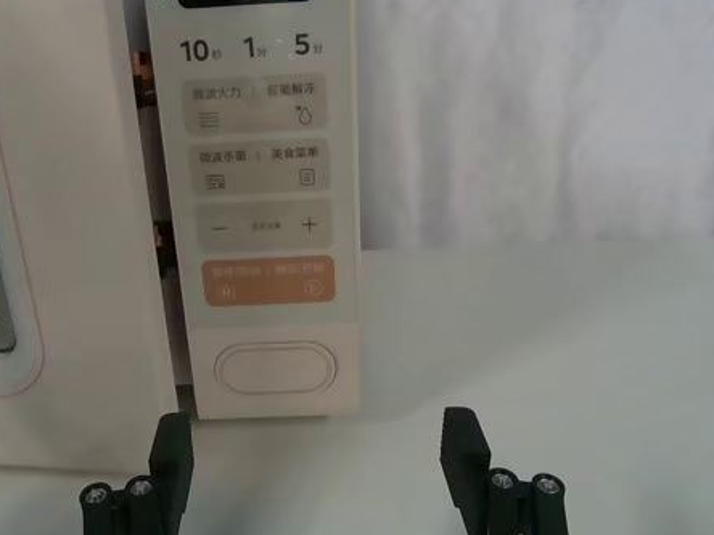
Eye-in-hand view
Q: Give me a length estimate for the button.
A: about 57 millimetres
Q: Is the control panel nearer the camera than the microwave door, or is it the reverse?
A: the microwave door
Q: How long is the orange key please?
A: about 58 millimetres
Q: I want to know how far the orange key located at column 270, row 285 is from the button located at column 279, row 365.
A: about 43 millimetres
